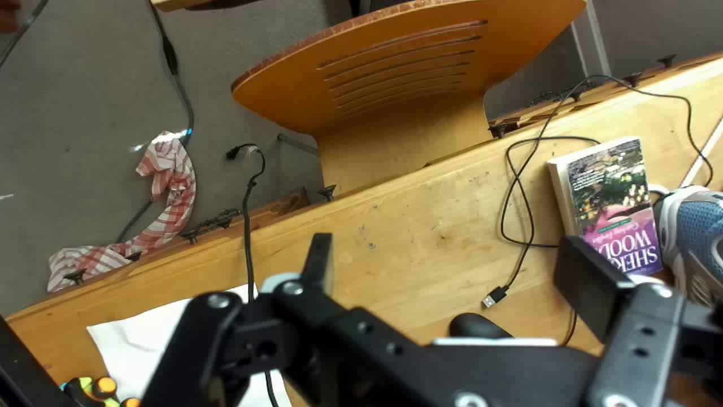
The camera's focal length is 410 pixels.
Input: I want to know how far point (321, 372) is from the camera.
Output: 0.1 meters.
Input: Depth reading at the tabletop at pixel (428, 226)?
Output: 0.5 meters.
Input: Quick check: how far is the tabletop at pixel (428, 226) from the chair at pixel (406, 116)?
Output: 0.4 meters.
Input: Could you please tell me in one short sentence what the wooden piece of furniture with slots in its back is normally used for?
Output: It is normally used for sitting on.
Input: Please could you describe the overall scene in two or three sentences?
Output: A light wooden work surface runs diagonally across the view, with a paperback, a shoe, black cables and a white sheet on it. Beyond its edge are a wooden chair, a red and white checked cloth and a grey floor. Black mechanical parts of the gripper fill much of the lower foreground.
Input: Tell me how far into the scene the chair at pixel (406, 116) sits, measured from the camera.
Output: 0.9 meters.
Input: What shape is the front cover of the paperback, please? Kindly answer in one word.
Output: Rectangular
